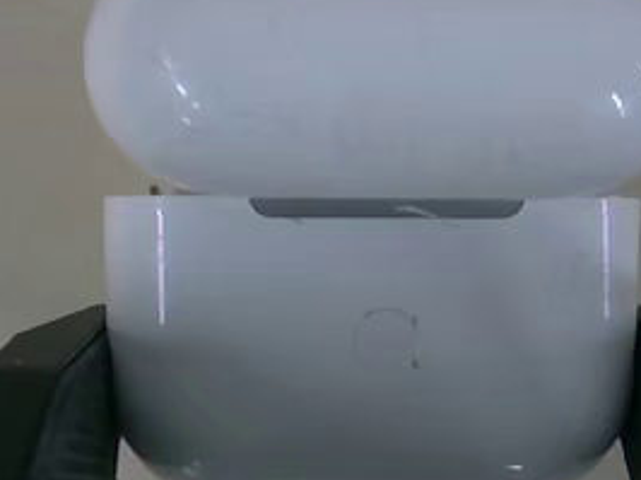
### How far away does point (x=206, y=288) sit from the point where this was shot? Answer in centimeters. Tell me briefly.
Point (x=206, y=288) lies at roughly 8.3 centimeters from the camera.

### How far away does point (x=268, y=406) sit from the point where this was shot? Answer in centimeters. Tell me briefly.
Point (x=268, y=406) lies at roughly 8.4 centimeters from the camera.

### How far away does point (x=271, y=312) sit from the point where this was shot? Answer in centimeters. Tell me briefly.
Point (x=271, y=312) lies at roughly 8.3 centimeters from the camera.

### How far away does point (x=222, y=326) sit from the point where this was shot? Answer in centimeters. Tell me briefly.
Point (x=222, y=326) lies at roughly 8.3 centimeters from the camera.

### How far away does point (x=95, y=336) sit from the point where this was shot? Answer in centimeters. Tell me briefly.
Point (x=95, y=336) lies at roughly 8.6 centimeters from the camera.

### How far away does point (x=256, y=177) sit from the point where this was shot? Answer in centimeters. Tell me briefly.
Point (x=256, y=177) lies at roughly 7.7 centimeters from the camera.

